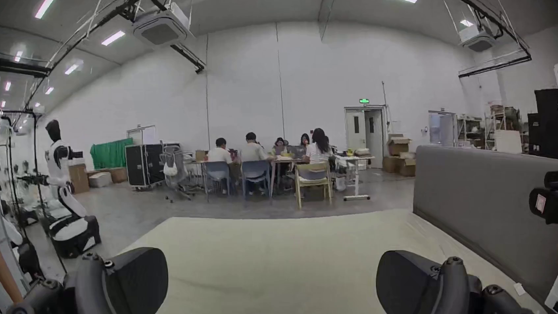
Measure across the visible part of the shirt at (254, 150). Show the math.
Real size ≈ 43.5 cm
Edges: (240, 152), (264, 150)
Size in the image = √((264 - 240)² + (152 - 150)²) = 24 px
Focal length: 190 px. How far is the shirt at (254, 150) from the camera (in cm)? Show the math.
Depth = focal length × real size / size in the image = 190 × 43.5 / 24 = 344.4 cm
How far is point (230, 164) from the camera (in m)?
3.656
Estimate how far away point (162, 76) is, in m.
6.081
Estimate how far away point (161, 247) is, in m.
0.923
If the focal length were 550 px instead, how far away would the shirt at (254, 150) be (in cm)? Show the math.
Depth = focal length × real size / size in the image = 550 × 43.5 / 24 = 996.9 cm
